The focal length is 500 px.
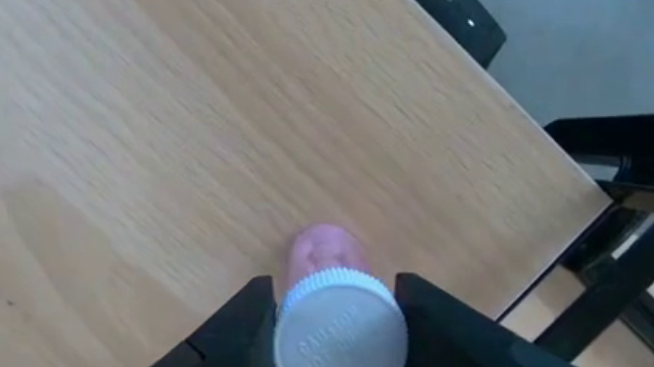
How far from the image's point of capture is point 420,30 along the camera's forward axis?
0.507 feet

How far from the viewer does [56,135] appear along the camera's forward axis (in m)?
0.146

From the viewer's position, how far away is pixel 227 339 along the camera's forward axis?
7.2 centimetres

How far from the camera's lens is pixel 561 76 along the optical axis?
116.5 centimetres

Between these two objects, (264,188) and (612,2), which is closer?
(264,188)

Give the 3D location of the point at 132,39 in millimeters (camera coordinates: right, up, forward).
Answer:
(-58, 42, 146)

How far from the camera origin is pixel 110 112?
0.147 meters

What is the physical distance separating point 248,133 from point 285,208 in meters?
0.025

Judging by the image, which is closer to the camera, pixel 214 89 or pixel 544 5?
pixel 214 89

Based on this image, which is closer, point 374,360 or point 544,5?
point 374,360

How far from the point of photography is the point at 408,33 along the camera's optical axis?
0.154 m

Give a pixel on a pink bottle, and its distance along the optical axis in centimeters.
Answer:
(332,324), 9.3 centimeters

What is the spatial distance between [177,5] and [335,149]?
0.207 feet

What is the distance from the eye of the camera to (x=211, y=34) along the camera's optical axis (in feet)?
0.485

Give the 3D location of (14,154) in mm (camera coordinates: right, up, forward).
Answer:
(-95, 9, 145)

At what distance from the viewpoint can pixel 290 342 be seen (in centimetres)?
9.3

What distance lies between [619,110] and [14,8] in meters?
1.288

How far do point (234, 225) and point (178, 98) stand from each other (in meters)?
0.042
